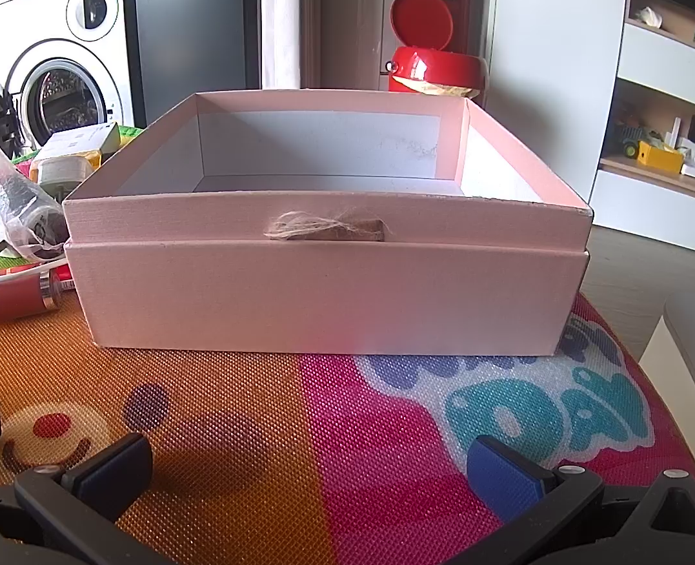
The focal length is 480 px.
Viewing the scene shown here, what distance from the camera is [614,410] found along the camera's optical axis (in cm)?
17.1

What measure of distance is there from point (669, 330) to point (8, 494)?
0.570 m

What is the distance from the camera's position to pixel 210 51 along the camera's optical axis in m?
1.104

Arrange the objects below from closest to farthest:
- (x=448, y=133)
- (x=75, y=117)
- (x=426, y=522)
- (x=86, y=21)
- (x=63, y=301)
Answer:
(x=426, y=522), (x=63, y=301), (x=448, y=133), (x=86, y=21), (x=75, y=117)

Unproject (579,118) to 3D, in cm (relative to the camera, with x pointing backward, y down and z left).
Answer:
(-142.6, -56.4, -78.5)

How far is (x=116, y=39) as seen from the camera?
109.1 centimetres

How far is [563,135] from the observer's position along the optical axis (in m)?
1.474

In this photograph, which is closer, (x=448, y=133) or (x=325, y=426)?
(x=325, y=426)

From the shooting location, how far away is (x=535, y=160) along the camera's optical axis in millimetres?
207

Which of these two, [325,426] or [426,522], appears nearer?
[426,522]

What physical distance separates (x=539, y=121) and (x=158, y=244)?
158.0 centimetres

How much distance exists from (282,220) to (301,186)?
17.9cm

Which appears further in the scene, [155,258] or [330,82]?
[330,82]

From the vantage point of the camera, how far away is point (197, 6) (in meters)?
1.041

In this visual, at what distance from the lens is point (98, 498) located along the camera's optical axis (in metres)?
0.085

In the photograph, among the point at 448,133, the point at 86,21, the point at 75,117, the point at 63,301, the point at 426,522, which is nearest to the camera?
the point at 426,522

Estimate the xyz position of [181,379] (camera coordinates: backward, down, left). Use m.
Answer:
(-0.177, 0.037, 0.065)

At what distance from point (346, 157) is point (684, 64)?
5.309 feet

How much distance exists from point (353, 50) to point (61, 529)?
1418 millimetres

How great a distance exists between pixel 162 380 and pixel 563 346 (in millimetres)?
173

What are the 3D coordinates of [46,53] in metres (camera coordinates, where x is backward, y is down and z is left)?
(-1.124, -0.720, 0.884)

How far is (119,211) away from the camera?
156 mm

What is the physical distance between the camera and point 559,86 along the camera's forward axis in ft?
4.543
